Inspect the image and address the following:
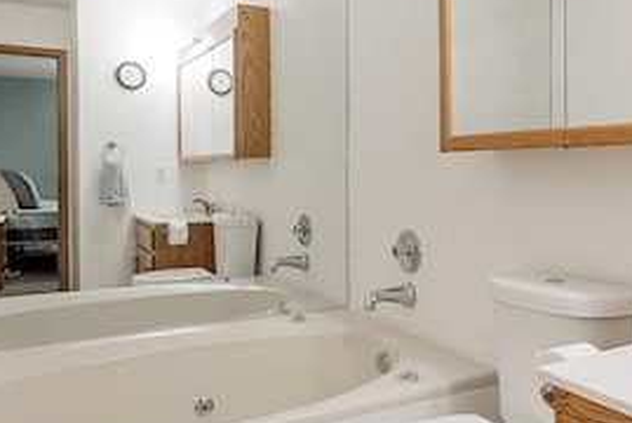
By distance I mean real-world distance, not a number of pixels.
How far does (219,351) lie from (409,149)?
102 centimetres

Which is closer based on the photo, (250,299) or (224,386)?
(224,386)

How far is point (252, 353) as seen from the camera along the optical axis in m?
2.44

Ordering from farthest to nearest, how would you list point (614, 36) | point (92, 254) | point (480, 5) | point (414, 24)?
1. point (92, 254)
2. point (414, 24)
3. point (480, 5)
4. point (614, 36)

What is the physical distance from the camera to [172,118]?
2.68m

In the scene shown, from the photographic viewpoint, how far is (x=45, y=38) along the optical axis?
2490mm

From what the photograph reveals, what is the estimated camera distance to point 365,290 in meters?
2.57

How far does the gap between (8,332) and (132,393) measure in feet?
1.82

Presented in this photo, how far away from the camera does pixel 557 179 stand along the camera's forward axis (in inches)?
63.0

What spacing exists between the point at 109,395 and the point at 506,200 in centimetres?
149

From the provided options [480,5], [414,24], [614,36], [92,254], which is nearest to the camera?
[614,36]

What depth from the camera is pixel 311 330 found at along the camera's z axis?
249 centimetres

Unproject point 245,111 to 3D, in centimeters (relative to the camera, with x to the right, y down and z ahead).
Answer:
(-30, -47, 289)

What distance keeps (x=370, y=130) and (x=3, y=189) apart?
138 cm

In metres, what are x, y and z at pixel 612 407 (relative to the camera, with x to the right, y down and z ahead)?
(0.44, 0.29, 0.89)

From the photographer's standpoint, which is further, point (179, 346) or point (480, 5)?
point (179, 346)

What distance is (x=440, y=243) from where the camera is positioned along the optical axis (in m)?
2.09

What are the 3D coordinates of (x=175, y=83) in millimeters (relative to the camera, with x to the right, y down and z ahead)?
(-574, -554, 2696)

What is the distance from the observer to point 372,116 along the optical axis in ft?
8.04

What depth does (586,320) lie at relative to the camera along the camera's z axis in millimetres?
1335

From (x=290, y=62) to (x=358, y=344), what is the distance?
4.32 feet

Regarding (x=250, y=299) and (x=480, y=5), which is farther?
(x=250, y=299)

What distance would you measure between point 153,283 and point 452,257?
1.31 meters
